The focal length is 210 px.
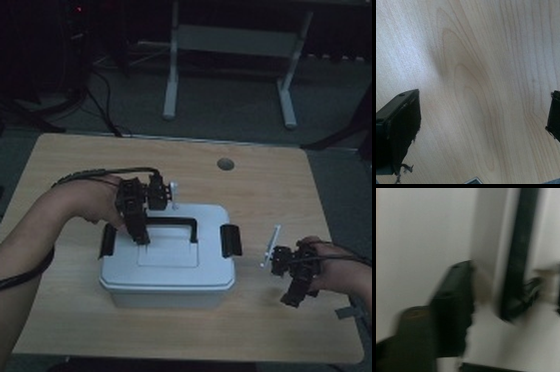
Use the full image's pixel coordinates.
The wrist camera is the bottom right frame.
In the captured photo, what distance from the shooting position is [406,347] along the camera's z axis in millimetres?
61

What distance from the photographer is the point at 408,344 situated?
0.205ft

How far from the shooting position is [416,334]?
6.6 cm

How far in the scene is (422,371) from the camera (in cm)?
5.4

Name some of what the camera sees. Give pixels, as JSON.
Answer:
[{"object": "handle bar", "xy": [522, 228]}]

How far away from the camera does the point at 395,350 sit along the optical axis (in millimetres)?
61

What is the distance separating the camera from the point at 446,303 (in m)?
0.076
